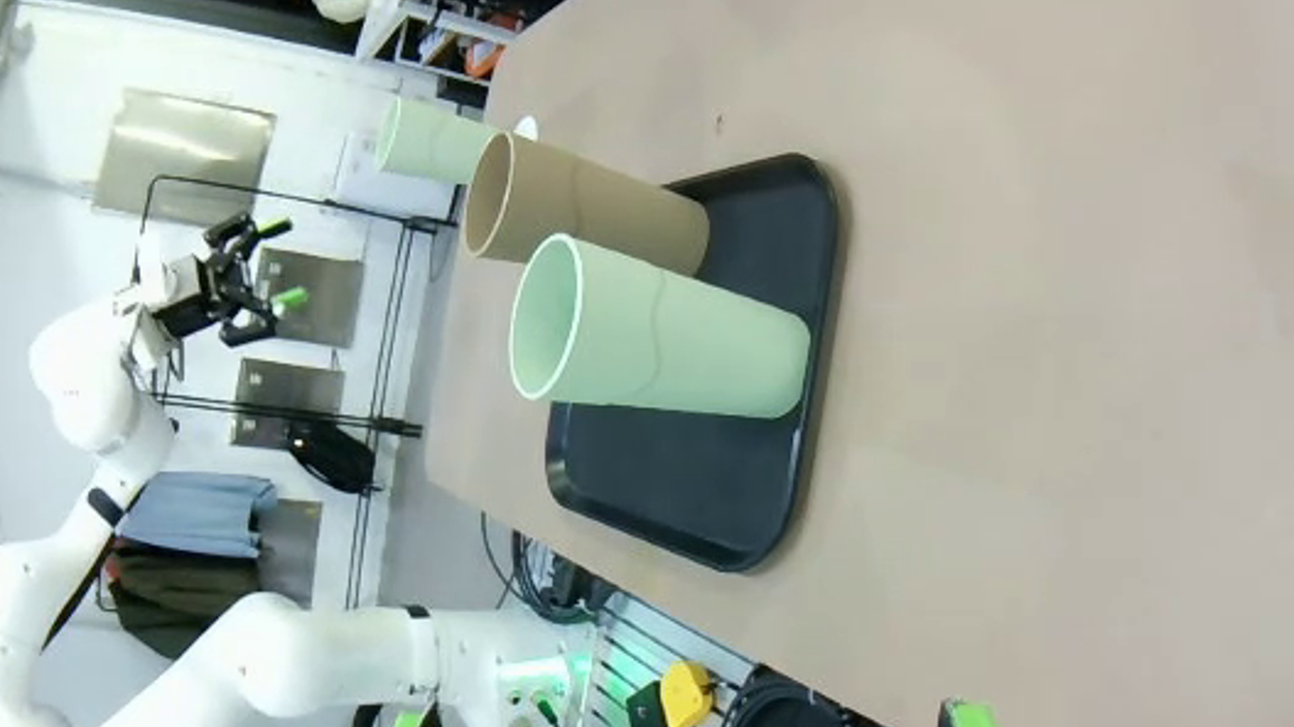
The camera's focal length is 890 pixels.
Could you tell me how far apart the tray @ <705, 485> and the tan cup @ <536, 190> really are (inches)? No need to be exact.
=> Around 9 inches.
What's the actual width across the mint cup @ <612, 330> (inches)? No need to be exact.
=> I'd put it at 3 inches.
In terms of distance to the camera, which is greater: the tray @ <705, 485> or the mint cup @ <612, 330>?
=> The tray sits farther back.
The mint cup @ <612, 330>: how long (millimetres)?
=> I make the mint cup @ <612, 330> about 171 millimetres.
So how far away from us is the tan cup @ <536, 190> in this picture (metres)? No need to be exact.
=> 0.53 metres or so.
